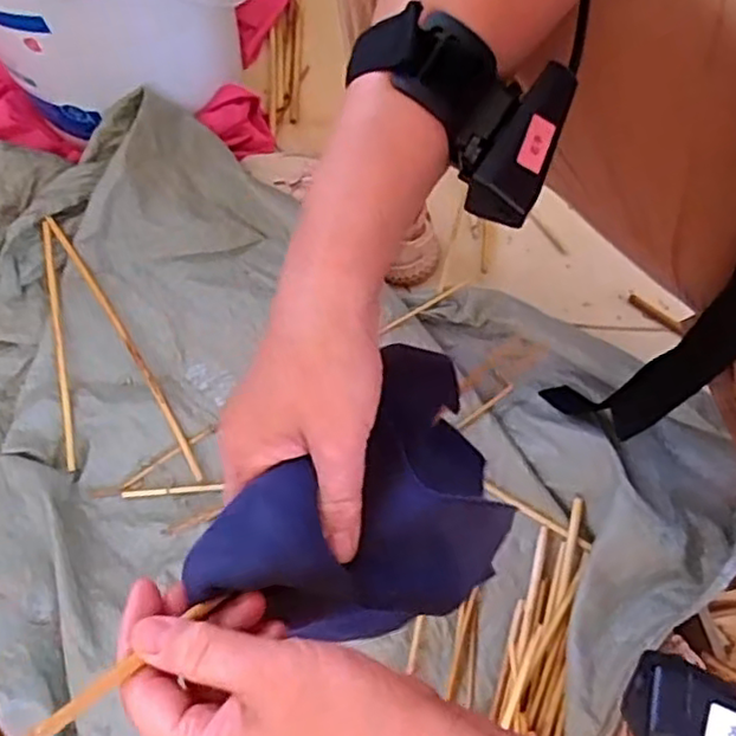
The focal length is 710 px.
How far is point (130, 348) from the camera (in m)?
0.67
